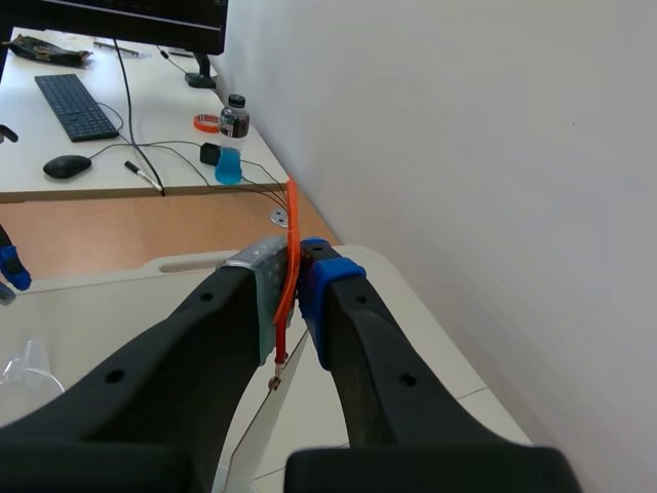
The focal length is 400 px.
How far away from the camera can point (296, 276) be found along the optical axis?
12.2cm

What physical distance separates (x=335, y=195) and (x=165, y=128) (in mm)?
561

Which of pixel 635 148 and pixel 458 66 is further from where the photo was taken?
pixel 458 66

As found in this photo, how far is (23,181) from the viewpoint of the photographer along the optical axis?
0.835 meters

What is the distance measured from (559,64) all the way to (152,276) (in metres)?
0.566

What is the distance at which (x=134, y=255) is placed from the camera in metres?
0.778

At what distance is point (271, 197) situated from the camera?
1.052 meters

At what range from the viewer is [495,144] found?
0.593 meters

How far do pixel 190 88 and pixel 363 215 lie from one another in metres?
0.918

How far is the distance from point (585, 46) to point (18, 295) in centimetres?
69.1

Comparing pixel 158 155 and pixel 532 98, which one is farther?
pixel 158 155

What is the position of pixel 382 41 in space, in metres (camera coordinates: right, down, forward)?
(0.092, -0.392, 0.772)

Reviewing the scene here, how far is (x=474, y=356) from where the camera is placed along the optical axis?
67.2 centimetres

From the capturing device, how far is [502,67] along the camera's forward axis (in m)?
0.569

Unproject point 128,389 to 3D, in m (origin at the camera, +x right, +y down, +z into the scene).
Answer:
(-0.031, 0.022, 0.061)

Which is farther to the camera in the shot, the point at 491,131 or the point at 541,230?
the point at 491,131

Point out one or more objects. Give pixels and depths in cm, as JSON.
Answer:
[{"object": "keyboard", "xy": [77, 106], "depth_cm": 109.7}, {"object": "bottle", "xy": [231, 144], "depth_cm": 98.3}, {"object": "mouse", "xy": [67, 165], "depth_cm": 87.9}]

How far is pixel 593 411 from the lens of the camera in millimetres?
512
